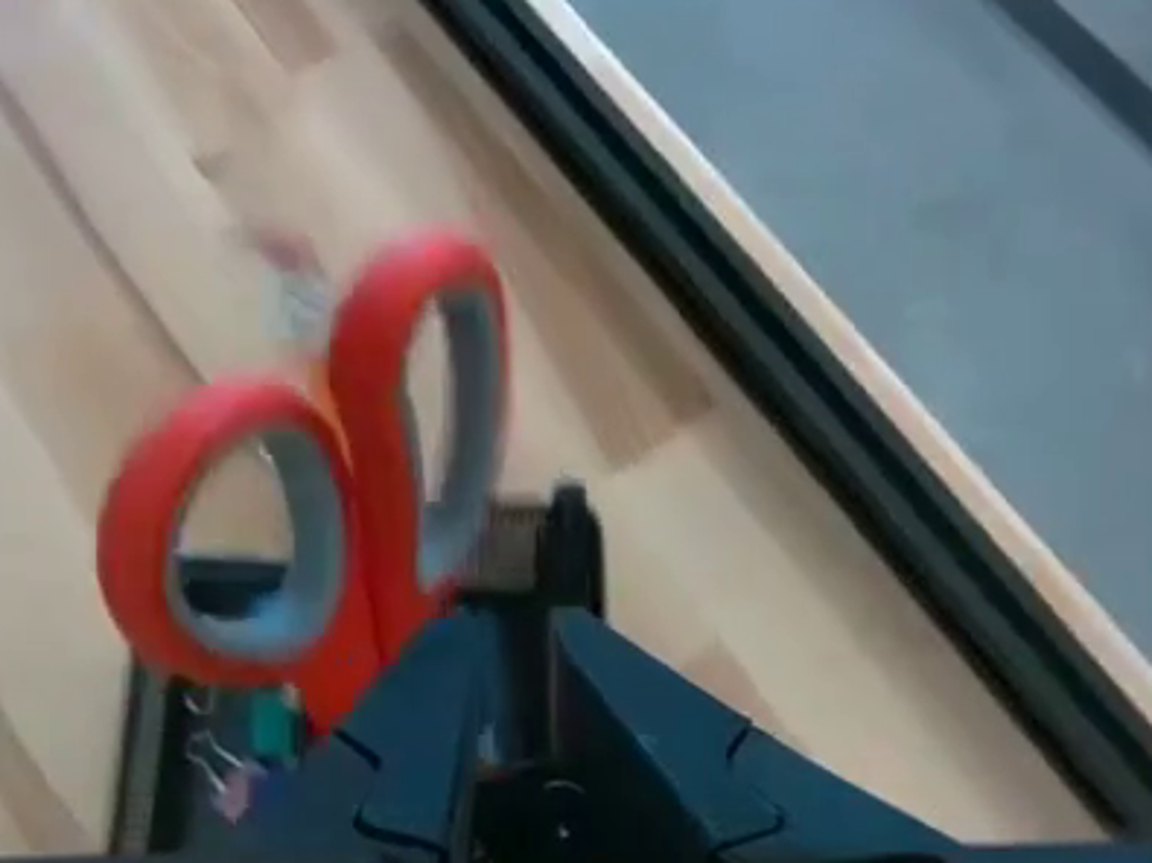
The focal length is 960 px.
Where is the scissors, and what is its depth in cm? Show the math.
Pixel: (383, 543)
Edges: (152, 664), (505, 312)
Apparent size = sqrt((505 - 152)**2 + (664 - 312)**2) = 499 px
Actual size ~ 6.9 cm
Distance from the camera = focal length * actual size / apparent size = 960 * 6.9 / 499 = 13.3 cm
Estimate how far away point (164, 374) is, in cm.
29.1
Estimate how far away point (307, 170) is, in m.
0.310
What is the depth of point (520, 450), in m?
0.280
